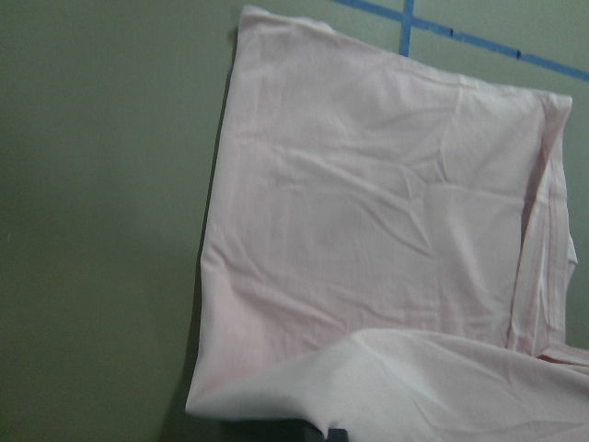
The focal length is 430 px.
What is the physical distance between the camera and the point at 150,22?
1.134 feet

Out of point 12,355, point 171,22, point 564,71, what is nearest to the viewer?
point 12,355

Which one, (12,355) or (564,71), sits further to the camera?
(564,71)

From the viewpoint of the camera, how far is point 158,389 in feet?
1.02

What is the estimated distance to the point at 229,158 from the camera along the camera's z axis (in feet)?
1.13

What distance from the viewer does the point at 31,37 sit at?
32.3 cm

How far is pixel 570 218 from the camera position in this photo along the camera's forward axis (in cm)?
41.7

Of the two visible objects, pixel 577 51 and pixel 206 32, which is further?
pixel 577 51

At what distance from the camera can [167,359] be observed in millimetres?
315

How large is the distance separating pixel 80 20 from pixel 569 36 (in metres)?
0.47

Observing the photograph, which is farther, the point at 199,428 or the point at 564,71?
the point at 564,71

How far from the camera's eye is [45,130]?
1.037 feet

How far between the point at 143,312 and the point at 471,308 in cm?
27.6

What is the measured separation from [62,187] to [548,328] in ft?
1.41

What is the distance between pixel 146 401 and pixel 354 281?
0.596ft

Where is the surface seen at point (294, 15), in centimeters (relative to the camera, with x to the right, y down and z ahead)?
(0.0, -18.3, 37.6)

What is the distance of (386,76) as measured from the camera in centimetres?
39.0

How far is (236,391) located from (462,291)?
0.22 meters

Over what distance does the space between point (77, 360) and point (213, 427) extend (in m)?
0.11

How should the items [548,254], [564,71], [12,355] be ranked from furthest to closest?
[564,71] > [548,254] > [12,355]

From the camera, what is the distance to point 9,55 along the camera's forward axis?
12.50 inches

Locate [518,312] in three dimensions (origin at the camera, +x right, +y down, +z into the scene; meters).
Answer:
(0.204, 0.081, 0.389)

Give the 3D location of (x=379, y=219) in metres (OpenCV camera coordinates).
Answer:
(0.073, -0.003, 0.370)
